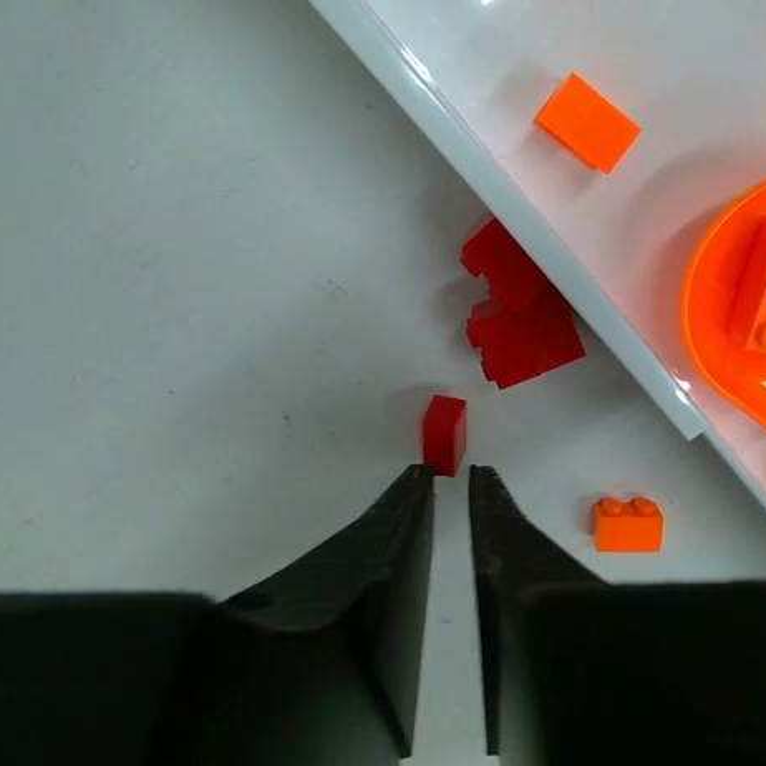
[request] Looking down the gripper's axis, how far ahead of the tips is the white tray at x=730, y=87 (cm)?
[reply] About 4.4 cm
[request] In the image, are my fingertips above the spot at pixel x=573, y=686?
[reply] Yes
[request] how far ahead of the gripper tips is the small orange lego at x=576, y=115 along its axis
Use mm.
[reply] About 29 mm
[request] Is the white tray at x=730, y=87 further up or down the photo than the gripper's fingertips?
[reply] Up
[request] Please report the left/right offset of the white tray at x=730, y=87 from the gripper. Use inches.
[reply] Right 2.2 in
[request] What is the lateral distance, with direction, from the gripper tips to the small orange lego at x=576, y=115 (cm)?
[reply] Right 2.4 cm
